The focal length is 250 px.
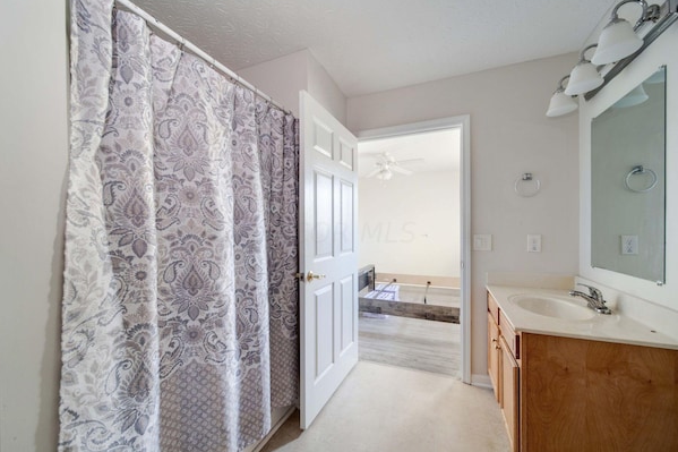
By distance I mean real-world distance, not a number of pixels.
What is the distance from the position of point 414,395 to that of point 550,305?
1.09m

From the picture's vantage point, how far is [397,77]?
6.74 feet

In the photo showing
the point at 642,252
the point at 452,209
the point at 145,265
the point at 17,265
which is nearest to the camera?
the point at 17,265

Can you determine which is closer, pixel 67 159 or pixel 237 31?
pixel 67 159

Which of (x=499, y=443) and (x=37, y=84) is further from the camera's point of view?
(x=499, y=443)

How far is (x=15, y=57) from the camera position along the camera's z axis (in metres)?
0.66

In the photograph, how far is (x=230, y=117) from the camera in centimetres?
120

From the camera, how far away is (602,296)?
55.0 inches

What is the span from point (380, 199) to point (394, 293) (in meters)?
2.22

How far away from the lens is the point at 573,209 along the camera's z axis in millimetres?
1735

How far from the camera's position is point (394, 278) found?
5250 millimetres

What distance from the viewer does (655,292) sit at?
1107mm

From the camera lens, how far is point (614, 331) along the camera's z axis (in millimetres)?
1051

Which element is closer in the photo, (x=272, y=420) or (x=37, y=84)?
(x=37, y=84)

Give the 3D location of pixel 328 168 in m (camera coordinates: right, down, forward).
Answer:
(-0.07, -0.39, 1.75)

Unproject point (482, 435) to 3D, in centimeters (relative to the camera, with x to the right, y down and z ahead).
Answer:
(84, 123, 145)

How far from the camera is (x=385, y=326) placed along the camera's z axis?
309cm

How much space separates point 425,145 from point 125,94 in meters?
3.17

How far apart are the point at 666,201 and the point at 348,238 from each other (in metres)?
1.68

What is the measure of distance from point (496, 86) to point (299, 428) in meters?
2.72

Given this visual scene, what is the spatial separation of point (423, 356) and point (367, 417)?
0.98 m

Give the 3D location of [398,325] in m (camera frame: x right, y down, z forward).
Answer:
(0.75, 1.24, 3.11)

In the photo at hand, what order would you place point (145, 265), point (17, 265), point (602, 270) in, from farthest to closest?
point (602, 270)
point (145, 265)
point (17, 265)
